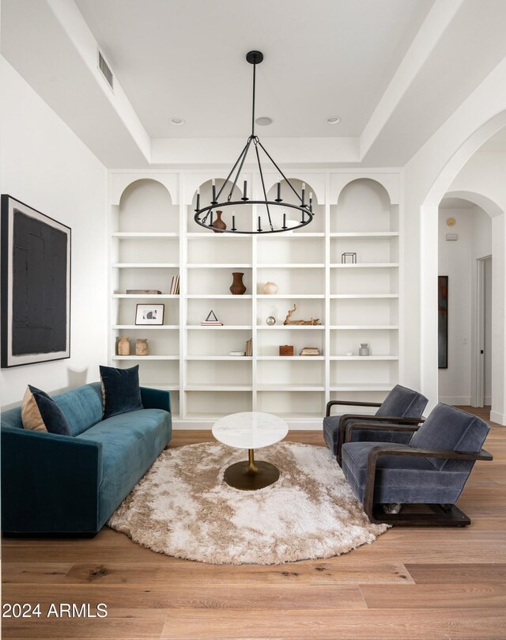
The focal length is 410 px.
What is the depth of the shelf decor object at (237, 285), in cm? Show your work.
Edge pixels: (237, 271), (237, 295)
Real span ≈ 28.8 cm
Span in the image = 295 − 271 = 24 px
Depth = focal length × real span ÷ span in the image = 410 × 28.8 ÷ 24 = 492.0 cm
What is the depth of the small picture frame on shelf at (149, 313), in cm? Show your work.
Edge pixels: (135, 314), (164, 314)
Real span ≈ 35.6 cm
Span in the image = 164 − 135 = 29 px
Depth = focal length × real span ÷ span in the image = 410 × 35.6 ÷ 29 = 503.3 cm
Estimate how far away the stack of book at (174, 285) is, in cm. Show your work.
Edge pixels: (175, 275), (174, 295)
Real span ≈ 24.0 cm
Span in the image = √((175 − 174)² + (295 − 275)²) = 20 px
Depth = focal length × real span ÷ span in the image = 410 × 24.0 ÷ 20 = 492.0 cm
